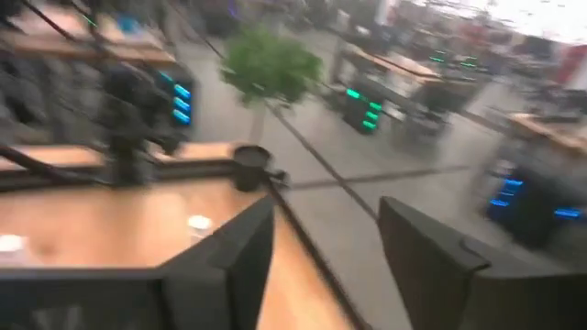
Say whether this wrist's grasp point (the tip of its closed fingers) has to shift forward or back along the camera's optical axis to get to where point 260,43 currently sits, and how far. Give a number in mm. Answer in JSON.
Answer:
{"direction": "forward", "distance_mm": 478}

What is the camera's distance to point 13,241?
0.477m

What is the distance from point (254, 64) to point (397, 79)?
3.400 meters

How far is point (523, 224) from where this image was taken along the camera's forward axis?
239.8 cm

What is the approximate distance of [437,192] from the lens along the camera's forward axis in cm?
287.2

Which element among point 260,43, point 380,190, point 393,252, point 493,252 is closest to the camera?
point 493,252

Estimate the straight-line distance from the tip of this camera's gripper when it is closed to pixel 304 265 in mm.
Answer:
592

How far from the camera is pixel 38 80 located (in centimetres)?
160.4

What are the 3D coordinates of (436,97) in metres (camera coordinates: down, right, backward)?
(-0.777, 1.636, -3.400)

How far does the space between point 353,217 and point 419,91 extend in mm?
1861

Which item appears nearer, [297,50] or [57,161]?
[297,50]

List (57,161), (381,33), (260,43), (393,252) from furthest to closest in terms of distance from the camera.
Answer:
(381,33)
(57,161)
(260,43)
(393,252)

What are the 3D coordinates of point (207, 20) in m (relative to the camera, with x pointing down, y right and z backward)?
(-2.060, -1.221, -4.214)

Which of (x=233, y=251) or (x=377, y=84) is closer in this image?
(x=233, y=251)

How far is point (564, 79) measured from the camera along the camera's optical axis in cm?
297.6

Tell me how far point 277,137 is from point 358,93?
138.8 cm

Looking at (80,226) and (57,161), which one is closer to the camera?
(80,226)

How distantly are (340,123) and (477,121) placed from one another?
1609 millimetres

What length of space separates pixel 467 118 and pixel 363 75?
1.391 metres

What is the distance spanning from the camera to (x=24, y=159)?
2.132 feet

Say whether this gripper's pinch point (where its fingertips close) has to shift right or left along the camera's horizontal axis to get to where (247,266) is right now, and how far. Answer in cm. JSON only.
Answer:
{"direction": "left", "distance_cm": 2.4}

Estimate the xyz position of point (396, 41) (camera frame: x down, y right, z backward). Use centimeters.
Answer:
(-162.0, 135.2, -388.3)

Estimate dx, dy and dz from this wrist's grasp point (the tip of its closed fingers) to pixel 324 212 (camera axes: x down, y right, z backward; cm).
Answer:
(34.8, 22.9, -222.0)

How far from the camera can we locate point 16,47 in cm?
139.8

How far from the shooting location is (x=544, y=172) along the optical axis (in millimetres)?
2277

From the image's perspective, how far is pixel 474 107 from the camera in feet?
11.410

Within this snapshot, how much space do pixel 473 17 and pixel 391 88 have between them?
1.137 m
